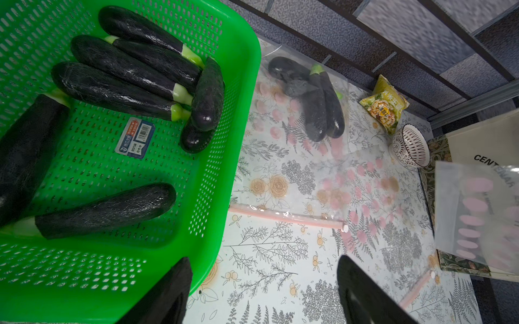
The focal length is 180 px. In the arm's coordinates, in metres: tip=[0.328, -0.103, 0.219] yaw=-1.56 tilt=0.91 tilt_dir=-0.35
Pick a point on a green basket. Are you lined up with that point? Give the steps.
Green basket: at (78, 279)
Going straight down, the gripper lands at: (218, 250)
Offset right in the image: about -0.114 m
Offset up in the image: about -0.022 m
Image right, in the arm's axes = (cos(yaw), sin(yaw)) = (cos(-1.56), sin(-1.56)) = (0.011, -1.000)
Image up, in the arm's axes = (-sin(yaw), cos(yaw)) = (1.000, 0.011)
Move = offset right * image right + offset up * image up = -0.114 * (0.011, -1.000) + (-0.022) * (1.000, 0.011) = (-0.023, 0.114) m
Target = tip + move = (0.328, -0.103) + (-0.023, 0.114) = (0.305, 0.011) m
Distance to move = sqrt((-0.023)^2 + 0.114^2) = 0.116 m
Lined up (within 0.02 m)? 0.116 >= 0.02, so no
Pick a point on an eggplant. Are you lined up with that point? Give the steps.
Eggplant: at (121, 23)
Going straight down, the gripper lands at: (218, 250)
Offset right in the image: about -0.151 m
Offset up in the image: about 0.276 m
Image right, in the arm's axes = (cos(yaw), sin(yaw)) = (cos(-1.56), sin(-1.56)) = (0.011, -1.000)
Image up, in the arm's axes = (-sin(yaw), cos(yaw)) = (1.000, 0.011)
Move = offset right * image right + offset up * image up = -0.151 * (0.011, -1.000) + 0.276 * (1.000, 0.011) = (0.274, 0.154) m
Target = tip + move = (0.328, -0.103) + (0.274, 0.154) = (0.602, 0.051) m
Distance to move = sqrt(0.274^2 + 0.154^2) = 0.314 m
Lined up (within 0.02 m)? 0.314 >= 0.02, so no
